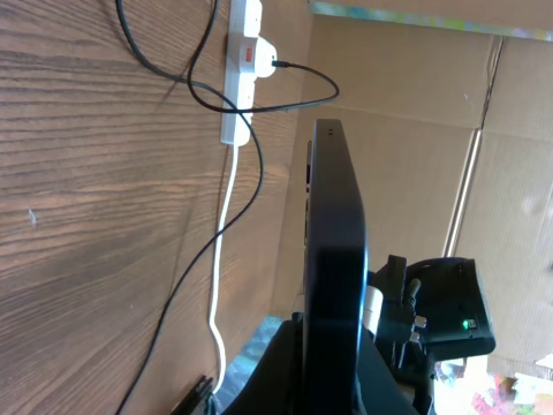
> Does the camera see point (479, 25) at a greater distance than point (30, 81)?
A) No
B) Yes
B
> How far does point (280, 219) sit from point (244, 264)?
A) 9 inches
B) 18 inches
A
> Which lies at the greater depth: point (65, 54) or point (277, 321)?
A) point (277, 321)
B) point (65, 54)
A
